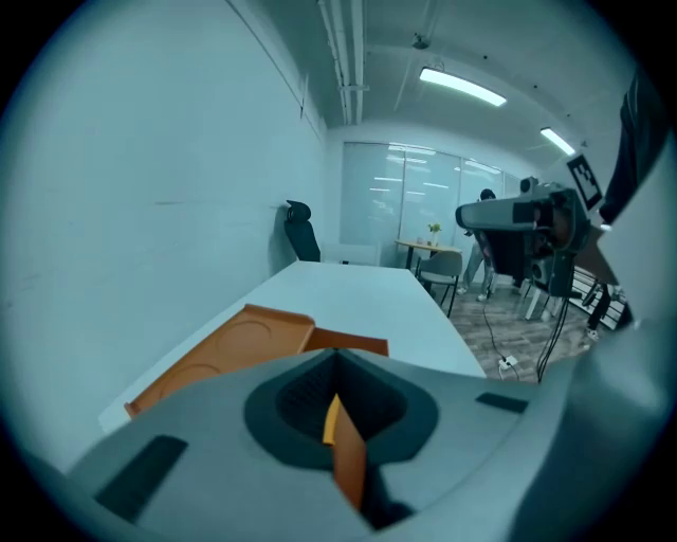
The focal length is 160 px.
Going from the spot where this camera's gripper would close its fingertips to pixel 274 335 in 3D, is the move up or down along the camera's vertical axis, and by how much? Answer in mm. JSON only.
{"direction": "down", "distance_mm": 43}

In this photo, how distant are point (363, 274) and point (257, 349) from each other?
551 mm

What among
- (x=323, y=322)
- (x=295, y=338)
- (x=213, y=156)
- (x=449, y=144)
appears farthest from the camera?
(x=449, y=144)

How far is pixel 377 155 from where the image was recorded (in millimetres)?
2358

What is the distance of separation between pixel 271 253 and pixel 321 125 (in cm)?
220.3

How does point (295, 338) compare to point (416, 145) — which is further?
point (416, 145)

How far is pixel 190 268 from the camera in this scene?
469 mm

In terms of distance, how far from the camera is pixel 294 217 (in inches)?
44.46

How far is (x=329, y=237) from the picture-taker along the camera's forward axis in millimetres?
2834

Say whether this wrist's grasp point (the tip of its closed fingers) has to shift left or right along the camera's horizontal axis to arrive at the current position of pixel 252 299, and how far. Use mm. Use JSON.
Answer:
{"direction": "left", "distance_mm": 263}

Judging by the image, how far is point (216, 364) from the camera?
0.16 meters

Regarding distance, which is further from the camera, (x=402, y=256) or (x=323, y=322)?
(x=402, y=256)

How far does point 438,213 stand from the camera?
2552mm

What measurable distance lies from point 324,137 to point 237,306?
284.5 cm

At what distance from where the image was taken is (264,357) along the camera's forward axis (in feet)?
0.60

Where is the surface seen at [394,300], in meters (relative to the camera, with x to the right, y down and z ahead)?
(0.179, 0.089, 0.471)

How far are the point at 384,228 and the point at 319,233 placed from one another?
1.17 m

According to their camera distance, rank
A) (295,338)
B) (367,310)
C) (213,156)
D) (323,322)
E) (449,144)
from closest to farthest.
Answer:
(295,338)
(323,322)
(367,310)
(213,156)
(449,144)

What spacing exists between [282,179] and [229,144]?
594mm

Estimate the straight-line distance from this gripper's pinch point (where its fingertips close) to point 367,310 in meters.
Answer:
0.32

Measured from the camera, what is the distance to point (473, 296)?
2236mm

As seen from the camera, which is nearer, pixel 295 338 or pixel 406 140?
pixel 295 338

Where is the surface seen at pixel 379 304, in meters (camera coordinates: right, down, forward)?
(0.125, 0.096, 0.446)

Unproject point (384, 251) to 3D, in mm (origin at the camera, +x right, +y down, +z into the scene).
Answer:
(899, -366, 2858)

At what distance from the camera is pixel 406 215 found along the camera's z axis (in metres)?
2.63

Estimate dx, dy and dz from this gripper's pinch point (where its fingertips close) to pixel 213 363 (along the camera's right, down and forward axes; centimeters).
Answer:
(-16.4, 6.4, 4.6)

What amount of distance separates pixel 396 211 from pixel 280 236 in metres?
2.22
